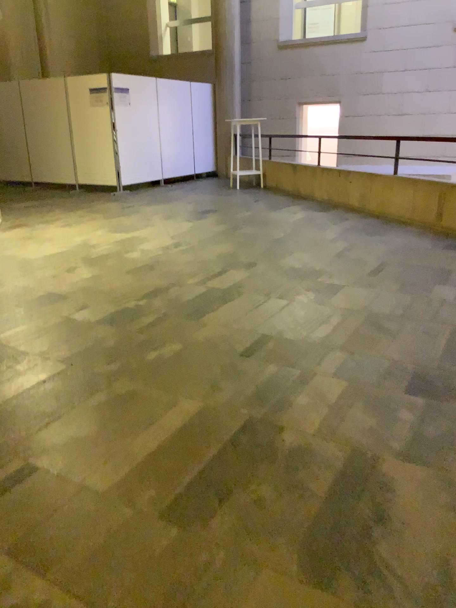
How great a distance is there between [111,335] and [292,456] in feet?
4.42

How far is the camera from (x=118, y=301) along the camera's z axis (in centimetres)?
321

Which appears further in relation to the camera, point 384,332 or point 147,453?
point 384,332

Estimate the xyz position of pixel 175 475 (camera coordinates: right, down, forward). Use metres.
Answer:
(-0.17, 0.58, 1.63)

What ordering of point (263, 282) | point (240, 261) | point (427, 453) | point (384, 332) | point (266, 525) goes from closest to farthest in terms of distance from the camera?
point (266, 525) < point (427, 453) < point (384, 332) < point (263, 282) < point (240, 261)

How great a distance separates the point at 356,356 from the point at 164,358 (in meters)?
0.93

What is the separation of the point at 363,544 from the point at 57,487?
931 millimetres

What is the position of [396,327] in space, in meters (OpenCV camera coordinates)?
(0.93, 0.17, 2.76)

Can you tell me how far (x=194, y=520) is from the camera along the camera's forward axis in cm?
144

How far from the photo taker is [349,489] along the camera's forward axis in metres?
1.55

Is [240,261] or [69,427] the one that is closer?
[69,427]

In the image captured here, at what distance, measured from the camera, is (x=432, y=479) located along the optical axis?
5.22ft

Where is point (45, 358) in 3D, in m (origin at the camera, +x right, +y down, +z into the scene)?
(-0.88, 0.30, 2.45)

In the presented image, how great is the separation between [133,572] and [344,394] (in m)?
1.14

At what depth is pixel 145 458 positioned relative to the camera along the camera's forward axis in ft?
5.64

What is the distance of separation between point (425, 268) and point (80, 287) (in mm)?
2568

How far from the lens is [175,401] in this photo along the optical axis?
2.07 metres

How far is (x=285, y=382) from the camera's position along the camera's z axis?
221 cm

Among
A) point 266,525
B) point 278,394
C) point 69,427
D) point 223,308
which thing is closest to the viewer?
point 266,525

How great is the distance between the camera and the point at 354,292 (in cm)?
335

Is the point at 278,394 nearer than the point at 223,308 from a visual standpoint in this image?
Yes

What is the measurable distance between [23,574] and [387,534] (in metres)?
0.96

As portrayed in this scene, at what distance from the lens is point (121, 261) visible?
13.5 feet
